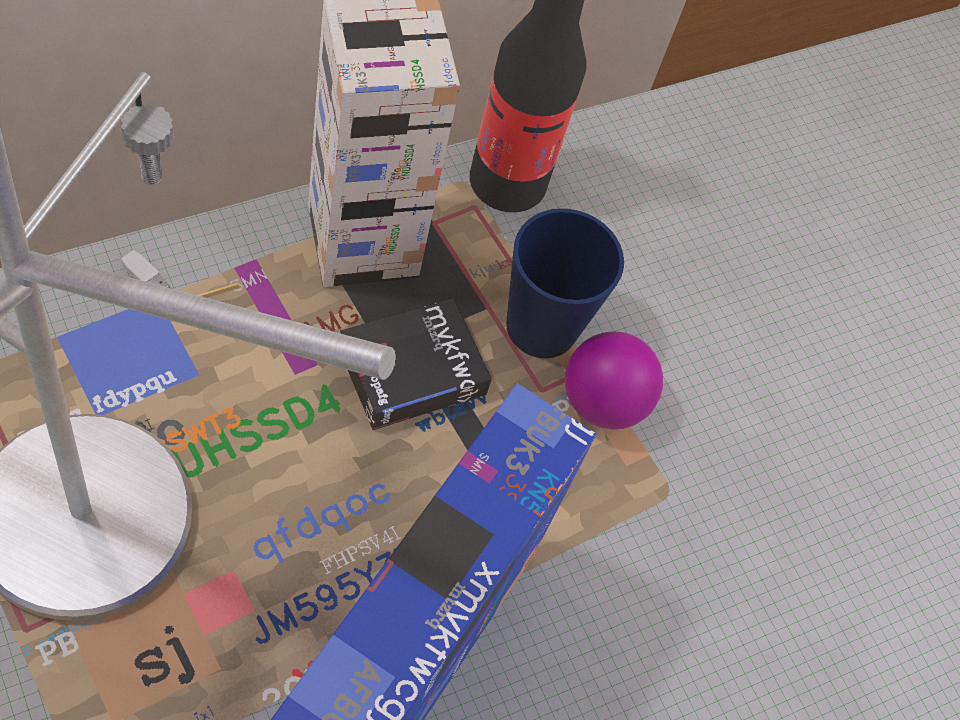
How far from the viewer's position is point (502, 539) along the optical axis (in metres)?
0.712

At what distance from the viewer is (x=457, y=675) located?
869mm

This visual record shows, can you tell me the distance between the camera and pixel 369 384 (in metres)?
0.928

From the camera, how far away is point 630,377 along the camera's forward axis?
0.916 metres

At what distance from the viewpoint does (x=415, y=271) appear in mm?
993

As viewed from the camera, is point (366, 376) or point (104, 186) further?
point (104, 186)

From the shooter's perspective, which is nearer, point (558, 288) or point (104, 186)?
point (558, 288)

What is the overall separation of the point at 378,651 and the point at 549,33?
0.422 meters

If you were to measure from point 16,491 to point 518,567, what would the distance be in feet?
1.041

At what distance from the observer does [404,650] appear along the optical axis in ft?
2.222

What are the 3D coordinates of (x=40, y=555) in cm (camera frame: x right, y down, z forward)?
(-26.8, 11.9, 85.1)

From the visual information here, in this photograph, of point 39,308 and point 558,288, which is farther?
point 558,288

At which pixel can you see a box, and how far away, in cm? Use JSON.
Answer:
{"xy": [422, 364], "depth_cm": 94.2}

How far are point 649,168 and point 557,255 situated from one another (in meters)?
0.157

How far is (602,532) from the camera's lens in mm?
930

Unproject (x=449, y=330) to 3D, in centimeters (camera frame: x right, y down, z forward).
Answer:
(-2.1, -2.0, 95.7)

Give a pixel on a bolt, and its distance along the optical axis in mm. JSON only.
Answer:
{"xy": [148, 137], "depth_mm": 655}

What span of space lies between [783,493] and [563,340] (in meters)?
0.186

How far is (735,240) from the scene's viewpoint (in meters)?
1.062
